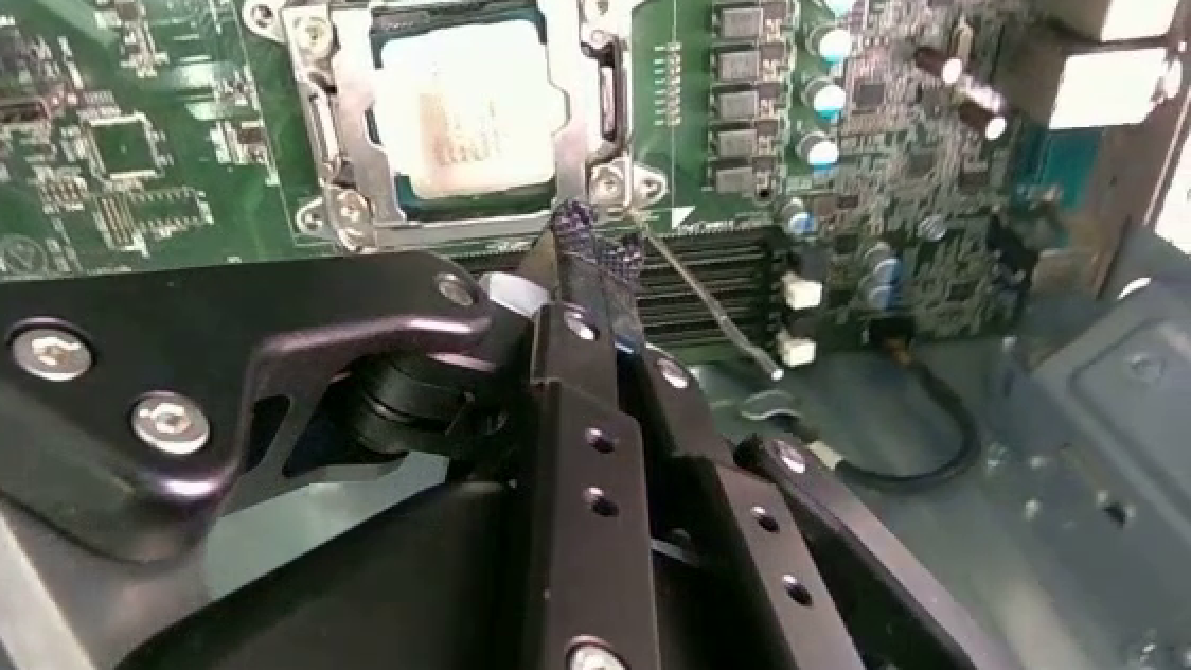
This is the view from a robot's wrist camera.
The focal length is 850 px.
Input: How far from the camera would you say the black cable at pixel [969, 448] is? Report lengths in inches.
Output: It's 8.5 in away.
